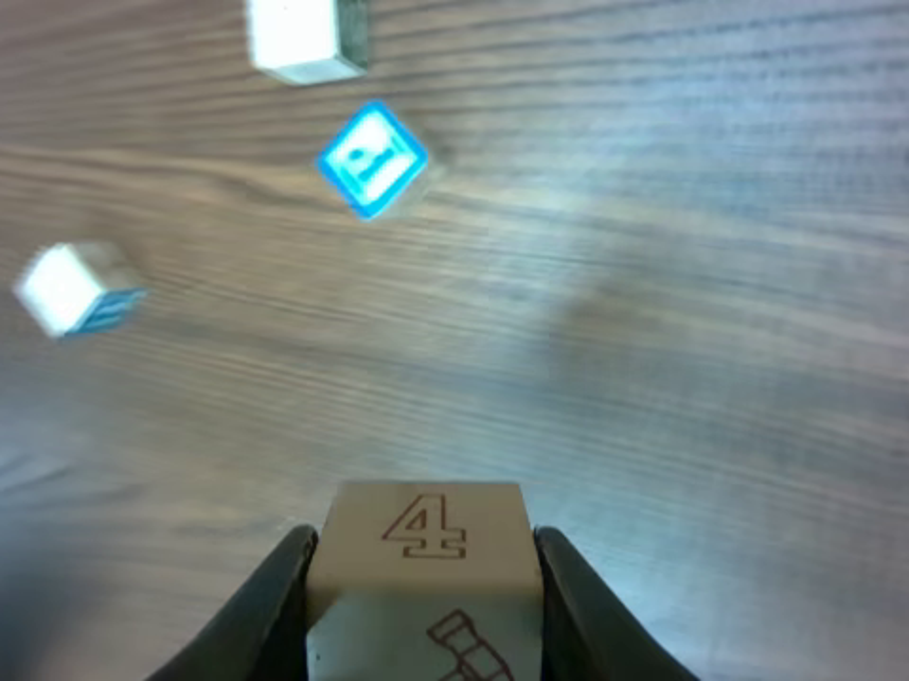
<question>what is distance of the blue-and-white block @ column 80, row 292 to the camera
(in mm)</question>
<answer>around 265 mm</answer>
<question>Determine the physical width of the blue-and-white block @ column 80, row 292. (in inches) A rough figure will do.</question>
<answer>around 2 in</answer>
